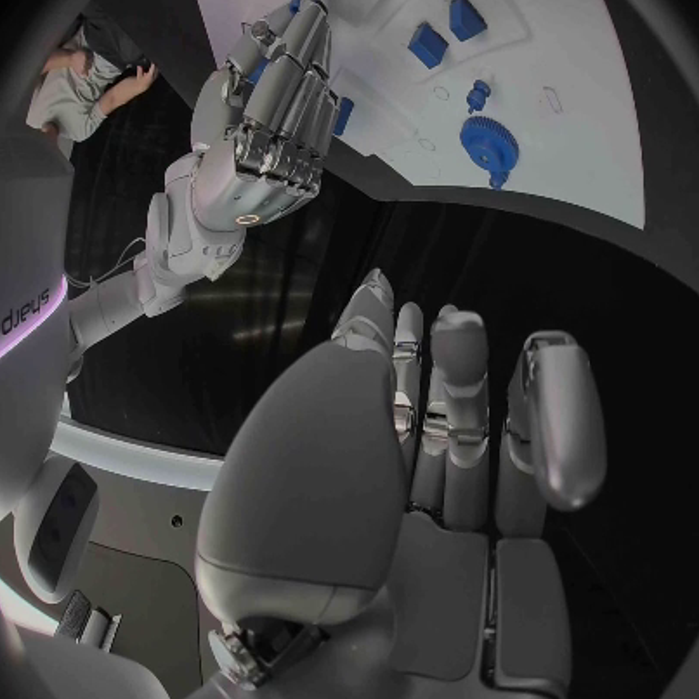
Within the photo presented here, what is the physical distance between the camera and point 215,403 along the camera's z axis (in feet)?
3.619

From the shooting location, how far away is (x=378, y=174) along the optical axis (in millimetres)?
447

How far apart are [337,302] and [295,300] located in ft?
0.609

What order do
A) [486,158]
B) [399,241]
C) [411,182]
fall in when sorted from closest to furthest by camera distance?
[486,158] < [411,182] < [399,241]

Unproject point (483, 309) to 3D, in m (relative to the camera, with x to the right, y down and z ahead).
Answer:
(0.317, -0.082, 0.494)

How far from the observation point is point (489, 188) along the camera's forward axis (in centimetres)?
25.4

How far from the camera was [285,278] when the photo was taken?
939mm

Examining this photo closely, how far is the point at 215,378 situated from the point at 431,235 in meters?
1.074

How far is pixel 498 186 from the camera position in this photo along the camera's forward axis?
0.206m

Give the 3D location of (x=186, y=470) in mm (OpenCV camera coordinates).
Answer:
(-964, 545, 1087)

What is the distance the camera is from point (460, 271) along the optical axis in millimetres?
555

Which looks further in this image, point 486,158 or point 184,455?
point 184,455

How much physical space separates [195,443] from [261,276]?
0.921 m

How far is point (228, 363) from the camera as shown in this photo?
3.397 ft

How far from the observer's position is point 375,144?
303 millimetres

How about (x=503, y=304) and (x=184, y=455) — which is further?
(x=184, y=455)

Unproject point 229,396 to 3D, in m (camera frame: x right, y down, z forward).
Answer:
(-0.631, 0.187, 1.113)

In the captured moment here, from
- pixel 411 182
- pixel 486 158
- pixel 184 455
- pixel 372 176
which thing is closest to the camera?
pixel 486 158

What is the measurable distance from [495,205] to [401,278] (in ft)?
1.623

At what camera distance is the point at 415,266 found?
2.354 feet

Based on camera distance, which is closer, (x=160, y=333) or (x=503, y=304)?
(x=503, y=304)

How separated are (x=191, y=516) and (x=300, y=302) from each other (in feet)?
3.583

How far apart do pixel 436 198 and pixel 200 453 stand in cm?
152.9
